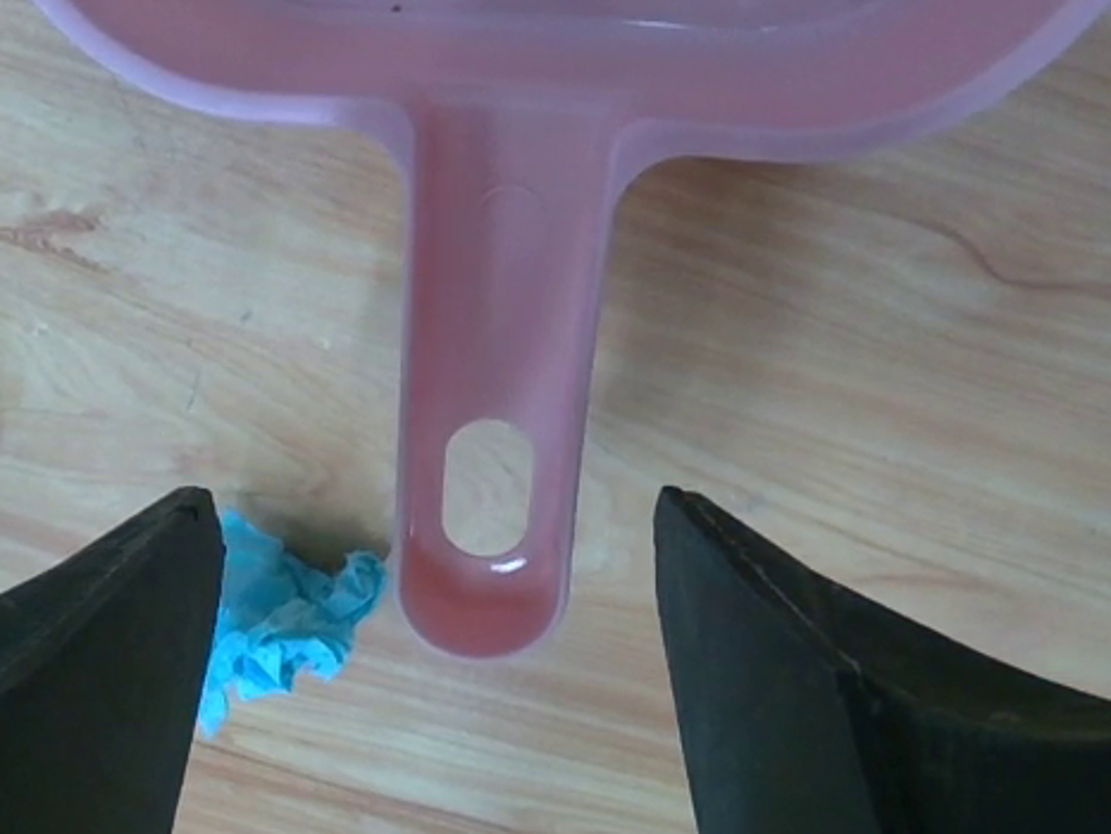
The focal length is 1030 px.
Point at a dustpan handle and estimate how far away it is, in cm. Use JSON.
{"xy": [513, 196], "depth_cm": 13.0}
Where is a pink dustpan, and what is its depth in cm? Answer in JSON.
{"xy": [570, 3], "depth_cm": 14.8}
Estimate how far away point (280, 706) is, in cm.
24.7
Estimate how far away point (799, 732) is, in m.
0.089
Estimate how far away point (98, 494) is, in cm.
21.5
